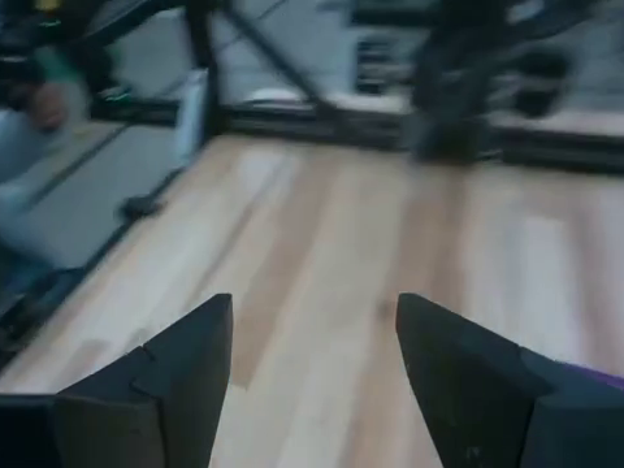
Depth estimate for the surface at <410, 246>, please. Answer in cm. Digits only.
47.6

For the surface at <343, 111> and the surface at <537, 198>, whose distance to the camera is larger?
surface at <343, 111>

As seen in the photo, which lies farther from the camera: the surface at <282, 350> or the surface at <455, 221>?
surface at <455, 221>

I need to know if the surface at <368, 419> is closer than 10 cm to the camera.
nope

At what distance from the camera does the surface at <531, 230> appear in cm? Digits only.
48.1

